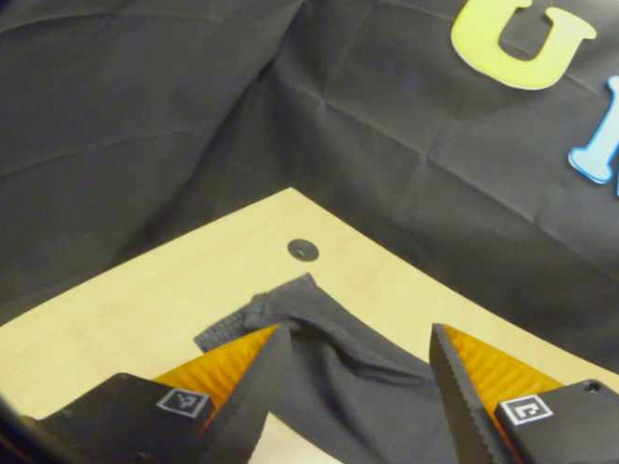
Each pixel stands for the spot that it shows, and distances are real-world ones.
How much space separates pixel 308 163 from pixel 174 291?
70.9 cm

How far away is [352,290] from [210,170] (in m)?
1.01

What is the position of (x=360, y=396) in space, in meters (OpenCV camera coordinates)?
(0.053, 0.242, 0.320)

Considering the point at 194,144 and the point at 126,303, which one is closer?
the point at 126,303

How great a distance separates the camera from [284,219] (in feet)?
1.97

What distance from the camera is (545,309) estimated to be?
0.56 meters

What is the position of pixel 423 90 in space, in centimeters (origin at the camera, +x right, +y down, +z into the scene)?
(27.4, -40.3, 61.5)

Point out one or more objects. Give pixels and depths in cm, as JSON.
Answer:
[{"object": "cuff", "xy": [264, 311], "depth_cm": 39.1}, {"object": "jeans", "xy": [356, 406], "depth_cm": 30.3}, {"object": "tabletop", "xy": [143, 304], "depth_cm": 33.8}]

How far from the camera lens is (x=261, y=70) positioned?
3.352 ft

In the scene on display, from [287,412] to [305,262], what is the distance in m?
0.29

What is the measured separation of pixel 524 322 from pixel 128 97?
4.339ft

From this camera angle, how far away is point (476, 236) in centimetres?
63.2

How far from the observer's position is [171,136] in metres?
0.91

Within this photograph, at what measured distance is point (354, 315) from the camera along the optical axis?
439 mm

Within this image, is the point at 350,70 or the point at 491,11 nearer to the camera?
the point at 491,11

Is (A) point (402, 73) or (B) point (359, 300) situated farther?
(A) point (402, 73)

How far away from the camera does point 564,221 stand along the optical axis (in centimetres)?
47.7

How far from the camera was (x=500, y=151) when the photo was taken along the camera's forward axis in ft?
1.77
